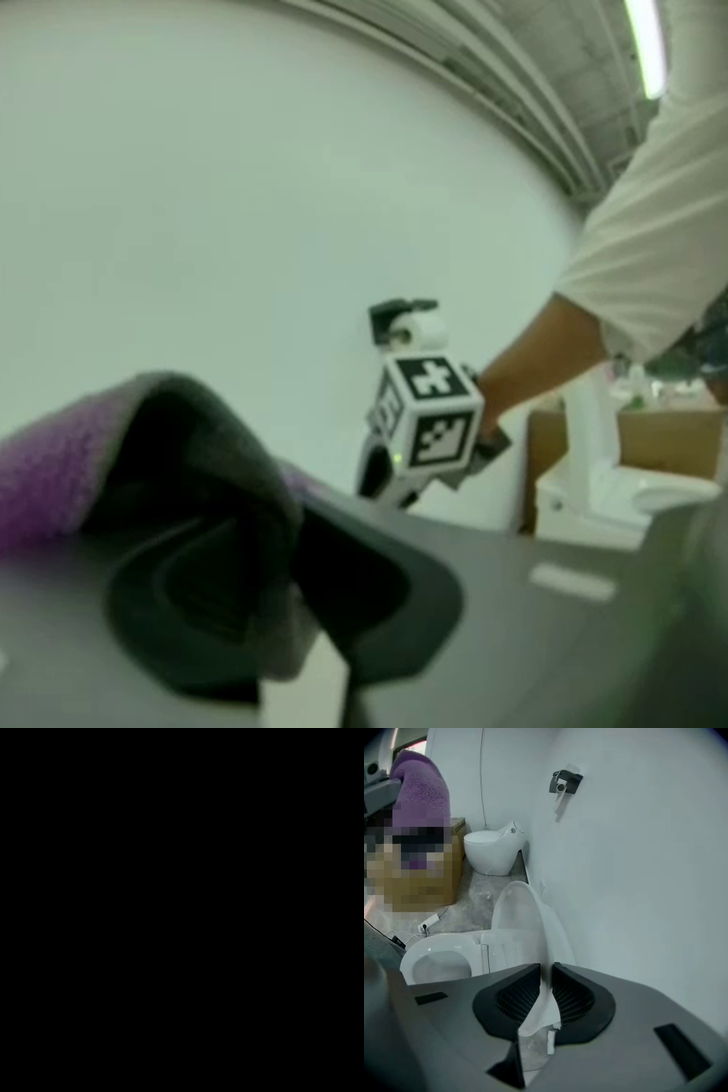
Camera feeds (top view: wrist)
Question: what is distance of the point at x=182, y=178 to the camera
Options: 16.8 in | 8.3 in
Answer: 16.8 in

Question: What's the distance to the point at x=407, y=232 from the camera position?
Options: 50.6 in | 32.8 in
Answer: 32.8 in

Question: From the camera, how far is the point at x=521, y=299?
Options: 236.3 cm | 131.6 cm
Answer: 131.6 cm

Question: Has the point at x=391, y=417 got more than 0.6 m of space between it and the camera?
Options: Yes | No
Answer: No

